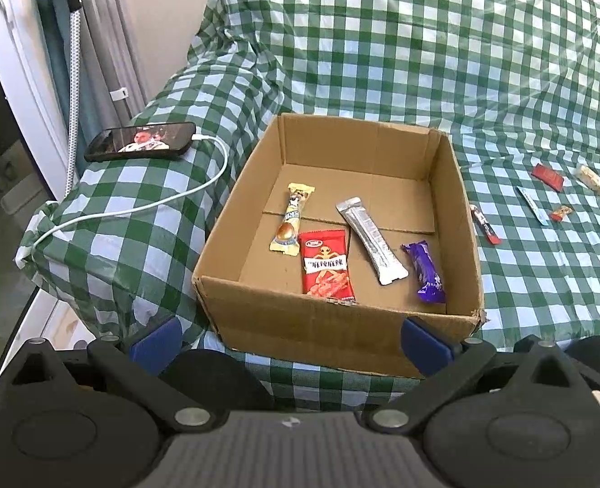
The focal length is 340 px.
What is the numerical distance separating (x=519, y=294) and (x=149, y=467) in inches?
20.16

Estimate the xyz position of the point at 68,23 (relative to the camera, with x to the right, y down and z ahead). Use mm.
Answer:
(-567, -538, 543)

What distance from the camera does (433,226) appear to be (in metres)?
0.484

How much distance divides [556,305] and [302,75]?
70.8cm

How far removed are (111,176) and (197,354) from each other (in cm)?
24.5

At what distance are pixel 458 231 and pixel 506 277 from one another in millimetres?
149

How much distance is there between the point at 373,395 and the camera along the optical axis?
15.02 inches

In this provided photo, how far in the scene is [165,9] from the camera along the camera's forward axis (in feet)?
2.636

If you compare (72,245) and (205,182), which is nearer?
(72,245)

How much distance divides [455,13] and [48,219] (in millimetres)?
885

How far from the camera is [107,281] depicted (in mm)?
298

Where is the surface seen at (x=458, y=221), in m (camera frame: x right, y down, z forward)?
(0.198, -0.027, 0.388)

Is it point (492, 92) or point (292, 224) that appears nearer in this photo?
point (292, 224)

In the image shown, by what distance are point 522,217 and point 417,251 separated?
0.286m

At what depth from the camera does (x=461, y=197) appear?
39.0 cm

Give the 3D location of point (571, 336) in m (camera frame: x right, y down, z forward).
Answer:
(0.387, 0.133, 0.350)

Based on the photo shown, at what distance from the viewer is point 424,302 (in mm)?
392

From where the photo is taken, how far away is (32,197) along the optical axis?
924mm

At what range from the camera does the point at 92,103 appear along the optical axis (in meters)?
0.739

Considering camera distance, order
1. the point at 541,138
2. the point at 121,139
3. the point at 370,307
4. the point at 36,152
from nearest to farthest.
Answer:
the point at 370,307 → the point at 121,139 → the point at 541,138 → the point at 36,152

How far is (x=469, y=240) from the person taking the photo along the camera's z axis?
0.340 meters

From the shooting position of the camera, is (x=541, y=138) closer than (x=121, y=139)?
No

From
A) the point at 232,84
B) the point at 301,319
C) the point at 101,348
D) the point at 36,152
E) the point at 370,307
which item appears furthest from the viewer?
the point at 36,152
